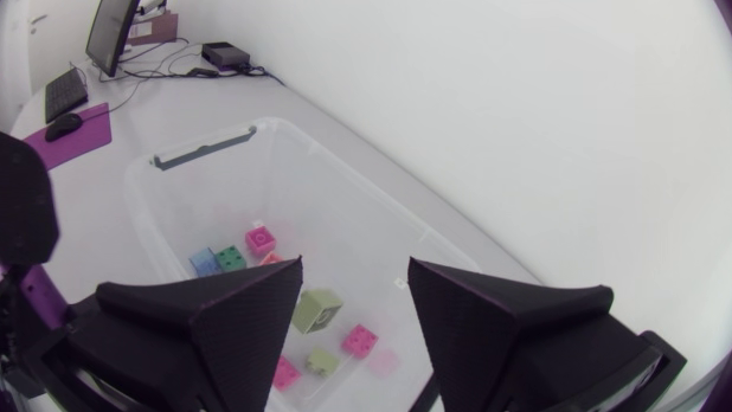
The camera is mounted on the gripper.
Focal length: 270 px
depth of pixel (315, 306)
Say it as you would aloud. twenty-one centimetres
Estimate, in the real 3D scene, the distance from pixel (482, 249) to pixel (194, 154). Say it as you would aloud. fifty-three centimetres
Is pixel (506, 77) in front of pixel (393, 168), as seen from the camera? yes
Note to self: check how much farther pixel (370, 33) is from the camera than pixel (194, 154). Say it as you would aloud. thirty-three centimetres
